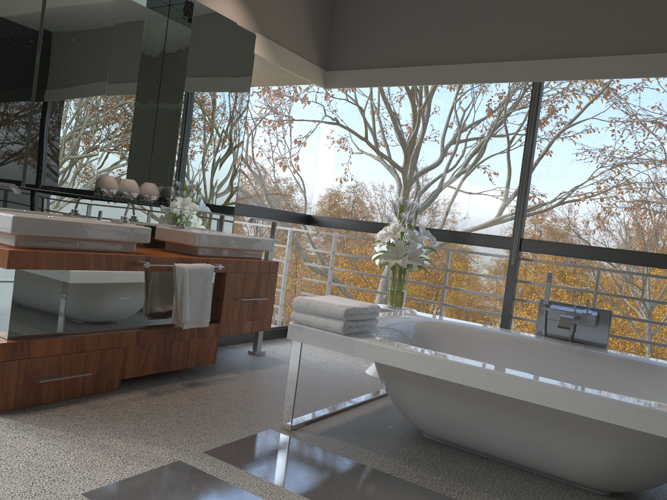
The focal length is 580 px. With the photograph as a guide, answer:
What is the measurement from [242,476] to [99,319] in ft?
3.98

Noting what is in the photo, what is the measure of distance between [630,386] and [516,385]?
3.76ft

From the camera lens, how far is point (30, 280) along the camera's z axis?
8.48ft

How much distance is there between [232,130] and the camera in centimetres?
413

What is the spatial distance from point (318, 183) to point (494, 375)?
228 inches

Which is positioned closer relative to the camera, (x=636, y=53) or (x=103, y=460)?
(x=103, y=460)

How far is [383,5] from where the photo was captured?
187 inches

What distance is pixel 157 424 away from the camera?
259 cm

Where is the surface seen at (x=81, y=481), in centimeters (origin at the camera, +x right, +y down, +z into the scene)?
(-86, 81, 197)

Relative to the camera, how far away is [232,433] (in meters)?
2.59

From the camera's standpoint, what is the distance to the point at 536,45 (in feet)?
13.3

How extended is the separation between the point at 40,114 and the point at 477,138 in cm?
1633

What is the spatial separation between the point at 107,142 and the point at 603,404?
3024 millimetres

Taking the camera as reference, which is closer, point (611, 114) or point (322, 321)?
point (322, 321)

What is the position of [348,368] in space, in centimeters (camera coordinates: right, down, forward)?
(10, 89, 413)

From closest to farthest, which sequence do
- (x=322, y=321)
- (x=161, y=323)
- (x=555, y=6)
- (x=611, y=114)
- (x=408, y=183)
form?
(x=322, y=321)
(x=161, y=323)
(x=555, y=6)
(x=611, y=114)
(x=408, y=183)

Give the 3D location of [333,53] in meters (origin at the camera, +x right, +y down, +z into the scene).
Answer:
(0.00, -1.65, 5.00)

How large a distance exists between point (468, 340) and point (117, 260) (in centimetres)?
201

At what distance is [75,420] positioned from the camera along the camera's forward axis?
2517 millimetres

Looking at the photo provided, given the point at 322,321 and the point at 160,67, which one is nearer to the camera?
the point at 322,321

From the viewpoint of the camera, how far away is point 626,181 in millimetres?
14565

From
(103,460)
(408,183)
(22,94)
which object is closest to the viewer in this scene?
(103,460)

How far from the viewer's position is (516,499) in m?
2.28
